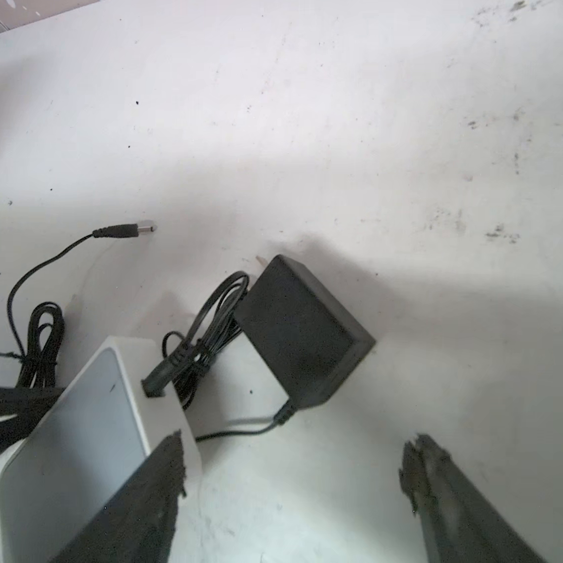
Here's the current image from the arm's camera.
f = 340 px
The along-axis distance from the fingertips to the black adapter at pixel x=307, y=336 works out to four centimetres.
